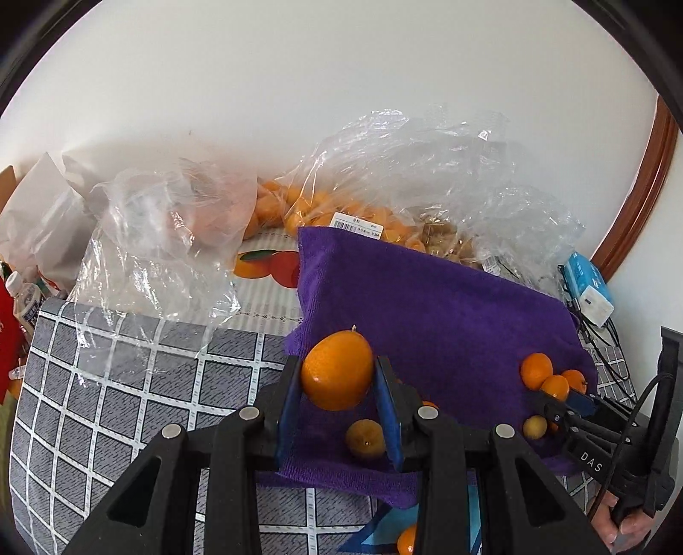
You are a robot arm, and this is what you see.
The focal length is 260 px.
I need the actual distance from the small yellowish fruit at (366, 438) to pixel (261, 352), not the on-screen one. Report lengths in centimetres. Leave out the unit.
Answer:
9.9
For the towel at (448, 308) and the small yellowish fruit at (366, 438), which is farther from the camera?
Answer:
towel
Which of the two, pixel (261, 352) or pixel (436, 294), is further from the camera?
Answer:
pixel (436, 294)
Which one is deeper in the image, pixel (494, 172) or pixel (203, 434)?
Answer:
pixel (494, 172)
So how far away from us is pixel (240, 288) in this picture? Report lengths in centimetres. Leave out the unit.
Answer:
23.5
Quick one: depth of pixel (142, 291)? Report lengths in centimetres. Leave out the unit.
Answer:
18.0
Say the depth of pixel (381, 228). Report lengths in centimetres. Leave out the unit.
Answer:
27.5
